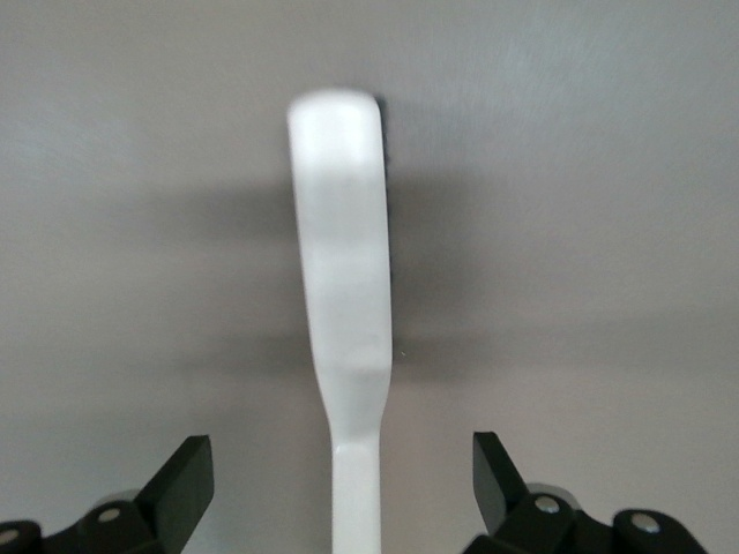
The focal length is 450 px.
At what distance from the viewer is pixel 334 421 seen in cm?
23.2

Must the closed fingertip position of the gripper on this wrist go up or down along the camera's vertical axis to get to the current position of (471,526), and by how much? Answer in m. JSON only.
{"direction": "down", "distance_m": 0.100}

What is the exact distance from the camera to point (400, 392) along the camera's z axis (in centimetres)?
26.3

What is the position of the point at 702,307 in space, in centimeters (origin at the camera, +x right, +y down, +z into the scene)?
(17.0, 1.5, 22.8)

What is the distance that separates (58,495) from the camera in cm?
31.6

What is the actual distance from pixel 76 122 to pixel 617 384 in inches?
12.84

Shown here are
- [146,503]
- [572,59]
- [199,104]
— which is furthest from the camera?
[199,104]

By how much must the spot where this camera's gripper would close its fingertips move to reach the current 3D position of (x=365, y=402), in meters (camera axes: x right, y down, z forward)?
(0.007, 0.003, 0.062)

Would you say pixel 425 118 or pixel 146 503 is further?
pixel 425 118

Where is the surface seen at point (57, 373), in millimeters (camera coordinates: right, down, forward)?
(-204, 61, 286)

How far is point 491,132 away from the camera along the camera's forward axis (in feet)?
0.707

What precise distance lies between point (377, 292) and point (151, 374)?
0.164 m

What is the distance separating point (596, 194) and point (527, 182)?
0.034 meters

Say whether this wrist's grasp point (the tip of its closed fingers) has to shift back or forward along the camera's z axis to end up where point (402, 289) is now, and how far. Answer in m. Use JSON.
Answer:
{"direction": "forward", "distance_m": 0.081}

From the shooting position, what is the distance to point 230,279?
25.4 cm

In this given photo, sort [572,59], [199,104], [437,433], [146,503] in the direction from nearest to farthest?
[146,503] → [572,59] → [199,104] → [437,433]

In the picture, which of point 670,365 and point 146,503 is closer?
point 146,503

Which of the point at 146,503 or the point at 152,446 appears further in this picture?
the point at 152,446

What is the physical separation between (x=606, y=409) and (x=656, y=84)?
0.559 feet

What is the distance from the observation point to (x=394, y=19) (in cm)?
20.4

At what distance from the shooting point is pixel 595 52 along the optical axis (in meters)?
0.200

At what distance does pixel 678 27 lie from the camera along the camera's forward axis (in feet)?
0.634

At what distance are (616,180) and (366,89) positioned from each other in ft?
0.423

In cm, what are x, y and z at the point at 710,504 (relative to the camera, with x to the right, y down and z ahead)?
(19.8, 13.3, 26.0)

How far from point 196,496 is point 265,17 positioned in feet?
0.670

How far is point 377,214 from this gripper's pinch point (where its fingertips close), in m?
0.100

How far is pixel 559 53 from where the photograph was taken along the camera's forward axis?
0.661ft
